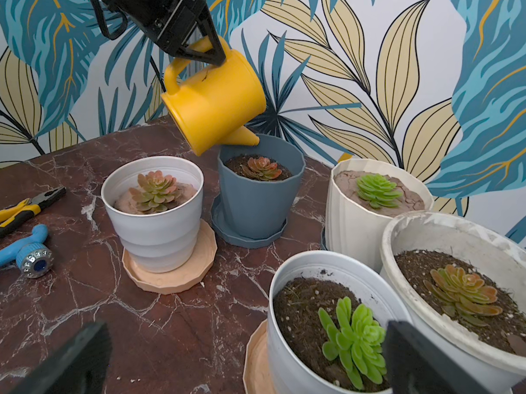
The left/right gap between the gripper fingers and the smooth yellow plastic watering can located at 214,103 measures 0.041 m to the left.
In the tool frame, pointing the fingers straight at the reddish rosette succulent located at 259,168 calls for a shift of 0.018 m to the right and 0.113 m down.
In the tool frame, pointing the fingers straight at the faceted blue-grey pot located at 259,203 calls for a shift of 0.017 m to the right and 0.137 m down.
